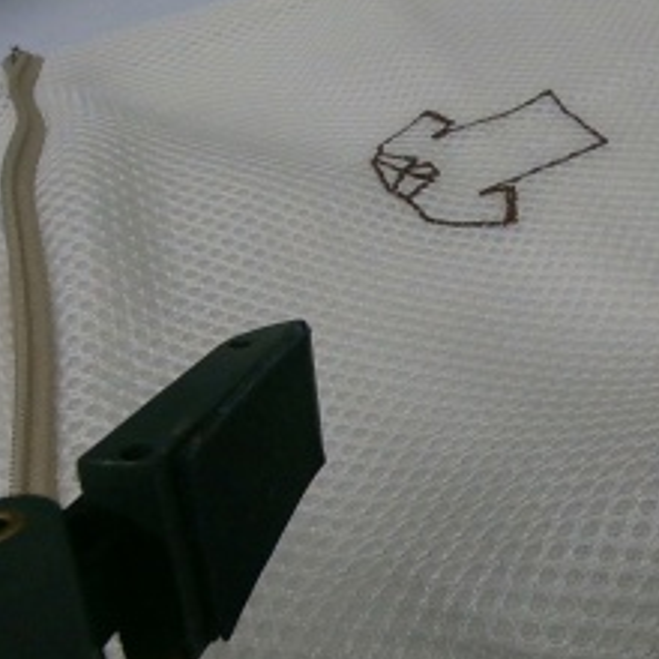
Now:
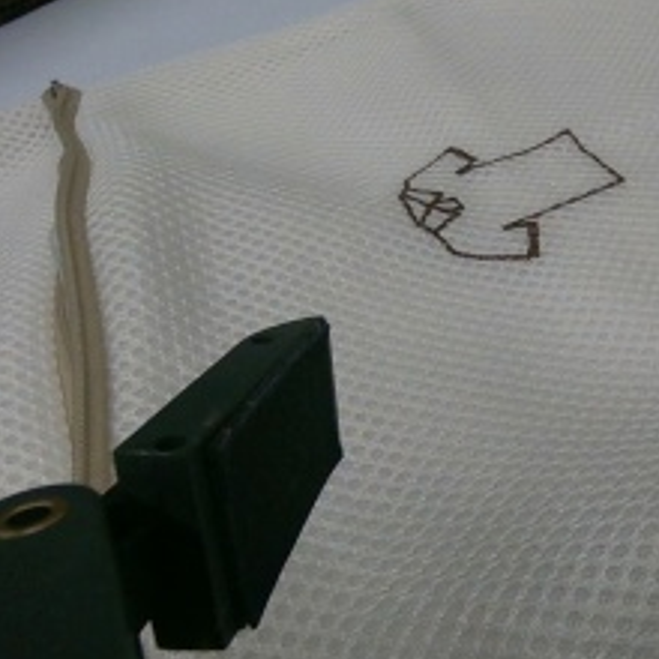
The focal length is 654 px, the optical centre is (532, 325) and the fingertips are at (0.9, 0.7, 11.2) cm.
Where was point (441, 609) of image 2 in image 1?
[401, 592]
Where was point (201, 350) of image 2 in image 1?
[156, 324]
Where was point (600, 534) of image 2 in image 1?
[570, 511]
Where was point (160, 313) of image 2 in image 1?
[112, 285]
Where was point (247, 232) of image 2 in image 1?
[208, 200]
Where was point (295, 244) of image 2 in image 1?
[259, 212]
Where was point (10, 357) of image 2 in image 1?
out of view
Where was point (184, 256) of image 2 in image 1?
[140, 225]
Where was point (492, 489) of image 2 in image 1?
[460, 465]
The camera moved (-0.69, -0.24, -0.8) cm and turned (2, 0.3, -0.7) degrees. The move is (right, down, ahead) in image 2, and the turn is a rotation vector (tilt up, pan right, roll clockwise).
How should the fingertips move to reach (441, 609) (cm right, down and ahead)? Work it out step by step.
In image 1: (401, 592)
Lens distortion: small
Without the rotation = (401, 592) rotated by (-2, -0.3, 0.7) degrees = (392, 618)
Disparity in x = 392 - 441 = -49 px
Pixels from centre = 392 - 532 = -140 px
Depth = (focal length · move right - pixels from centre · move ahead) / disparity = (654 · (-0.69) - (-140) · (-0.8)) / (-49) = (-451.26 - 112) / (-49) = -563.26 / (-49) = 11.5 cm
Right of the camera = (x - centre x) · depth / focal length = (441 - 532) · 11.5 / 654 = -1.6 cm
Down from the camera = (y - centre y) · depth / focal length = (609 - 325) · 11.5 / 654 = 5.0 cm
Offset = (right, down, depth) - fingertips = (-1.6, 5.0, 11.5) - (0.9, 0.7, 11.2) = (-2.5, 4.3, 0.3) cm
Between the fingers? no
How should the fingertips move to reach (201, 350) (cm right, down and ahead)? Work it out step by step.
In image 1: (156, 324)
Lens distortion: small
Without the rotation = (156, 324) rotated by (-2, -0.3, 0.7) degrees = (151, 342)
Disparity in x = 151 - 201 = -50 px
Pixels from centre = 151 - 532 = -381 px
Depth = (focal length · move right - pixels from centre · move ahead) / disparity = (654 · (-0.69) - (-381) · (-0.8)) / (-50) = (-451.26 - 304.8) / (-50) = -756.06 / (-50) = 15.1 cm
Right of the camera = (x - centre x) · depth / focal length = (201 - 532) · 15.1 / 654 = -7.6 cm
Down from the camera = (y - centre y) · depth / focal length = (350 - 325) · 15.1 / 654 = 0.6 cm
Offset = (right, down, depth) - fingertips = (-7.6, 0.6, 15.1) - (0.9, 0.7, 11.2) = (-8.5, -0.1, 3.9) cm
Between the fingers? no
